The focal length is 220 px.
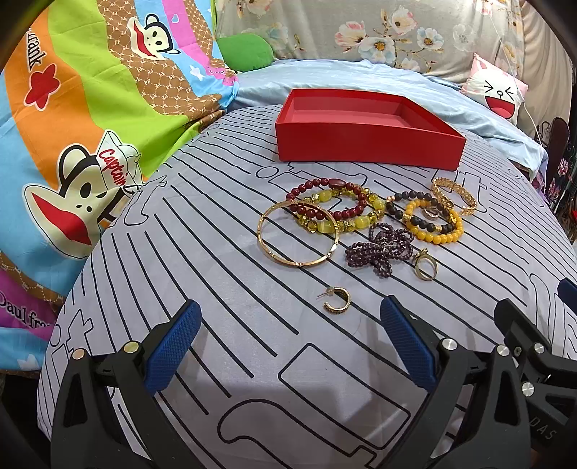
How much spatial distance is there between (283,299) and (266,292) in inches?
0.49

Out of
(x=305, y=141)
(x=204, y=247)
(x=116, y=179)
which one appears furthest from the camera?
(x=116, y=179)

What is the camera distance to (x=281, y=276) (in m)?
0.15

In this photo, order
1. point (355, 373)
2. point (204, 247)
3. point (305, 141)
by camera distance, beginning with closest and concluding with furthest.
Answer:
point (355, 373)
point (204, 247)
point (305, 141)

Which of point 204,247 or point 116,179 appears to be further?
point 116,179

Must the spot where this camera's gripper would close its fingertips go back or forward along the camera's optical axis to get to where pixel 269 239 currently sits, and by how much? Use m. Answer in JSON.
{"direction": "forward", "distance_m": 0.044}

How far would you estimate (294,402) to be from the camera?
0.09 meters

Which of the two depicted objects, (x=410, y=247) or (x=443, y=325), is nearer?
(x=443, y=325)

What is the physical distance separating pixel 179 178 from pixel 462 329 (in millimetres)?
327

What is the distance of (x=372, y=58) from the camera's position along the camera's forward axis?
921 mm

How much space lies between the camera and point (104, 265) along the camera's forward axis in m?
0.16

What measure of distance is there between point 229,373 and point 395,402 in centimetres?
9.6

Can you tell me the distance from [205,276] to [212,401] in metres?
0.09

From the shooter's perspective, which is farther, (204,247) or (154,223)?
(154,223)

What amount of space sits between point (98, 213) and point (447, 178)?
1.578 feet

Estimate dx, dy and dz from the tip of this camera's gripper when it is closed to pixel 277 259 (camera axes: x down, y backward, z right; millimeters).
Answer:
(-17, -27, -8)

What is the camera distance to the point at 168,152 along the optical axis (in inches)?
14.02

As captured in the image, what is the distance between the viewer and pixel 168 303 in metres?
0.14

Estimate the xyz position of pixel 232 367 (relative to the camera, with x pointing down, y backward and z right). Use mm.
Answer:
(76, -108, -32)

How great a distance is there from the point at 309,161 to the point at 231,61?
1.00 m

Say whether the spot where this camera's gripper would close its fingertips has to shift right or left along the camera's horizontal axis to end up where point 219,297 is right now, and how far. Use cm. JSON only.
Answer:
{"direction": "left", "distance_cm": 4.6}

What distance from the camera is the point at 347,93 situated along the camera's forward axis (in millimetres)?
372

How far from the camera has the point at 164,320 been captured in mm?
128

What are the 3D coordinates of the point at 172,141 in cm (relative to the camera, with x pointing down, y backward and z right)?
(-17.7, -35.5, -22.2)

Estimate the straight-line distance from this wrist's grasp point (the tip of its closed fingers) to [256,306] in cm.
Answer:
2.4

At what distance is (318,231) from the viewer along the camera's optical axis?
6.92 inches

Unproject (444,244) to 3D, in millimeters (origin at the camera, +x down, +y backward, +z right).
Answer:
(9, -156, 133)
